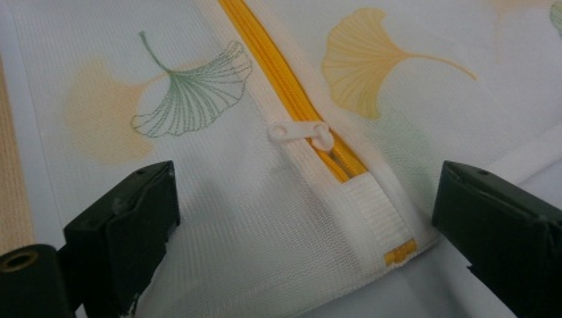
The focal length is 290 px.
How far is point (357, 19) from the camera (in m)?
0.136
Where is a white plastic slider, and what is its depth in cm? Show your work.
Pixel: (301, 133)
Opposite edges: (270, 126), (333, 139)
Size in the image = sqrt((333 - 270)^2 + (139 - 126)^2) = 64 px
True size ≈ 2.5 cm
Depth = focal length * true size / size in the image = 290 * 2.5 / 64 = 11.3 cm
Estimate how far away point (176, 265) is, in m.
0.083
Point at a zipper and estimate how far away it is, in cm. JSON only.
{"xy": [279, 73], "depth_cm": 12.2}
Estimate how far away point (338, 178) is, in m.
0.099
